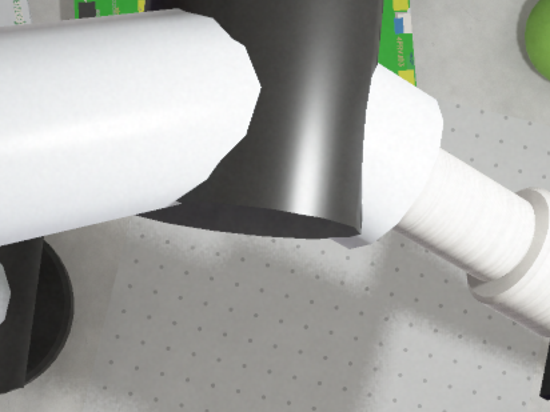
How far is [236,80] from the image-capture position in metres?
0.503

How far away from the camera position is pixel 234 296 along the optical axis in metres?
1.003

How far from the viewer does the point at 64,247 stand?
100.1 cm

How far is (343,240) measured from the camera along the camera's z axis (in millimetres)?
573

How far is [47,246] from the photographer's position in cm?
96.8

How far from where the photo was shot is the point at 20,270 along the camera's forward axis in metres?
0.860

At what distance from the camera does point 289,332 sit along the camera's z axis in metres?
1.002
